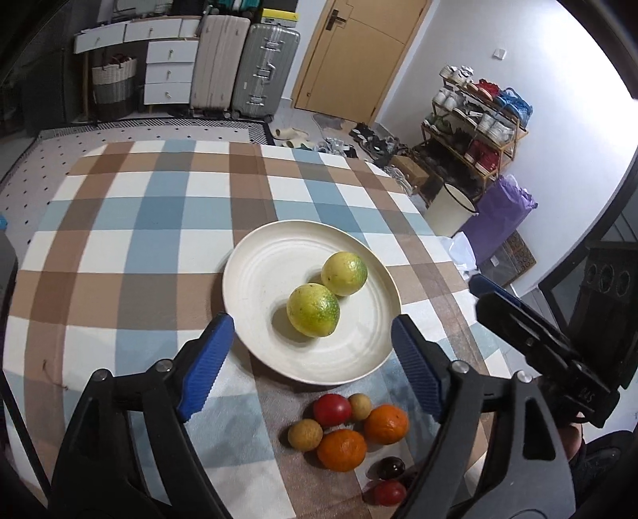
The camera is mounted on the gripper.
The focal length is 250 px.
The point at 251,114: less than 0.8m from camera? Yes or no?
no
Quick one: depth of the point at 469,265 (m)? No need to be exact. Tell me briefly.
Roughly 1.19m.
Who's closer to the camera, the point at 155,269 or the point at 293,183? Tell me briefly.
The nearer one is the point at 155,269.
I'm wondering how far the point at 469,265 is from the point at 293,183. Use m. No need to be exact. Tell me briefly.
~1.23m
Taking depth into account, what's the distance between the point at 391,252 and the point at 155,269 (m)? No need to be exact. Tell me briefly.
Around 0.33m, point to point.
Which is the far one, the point at 515,215 or the point at 196,143? Tell me briefly.
The farther one is the point at 515,215.
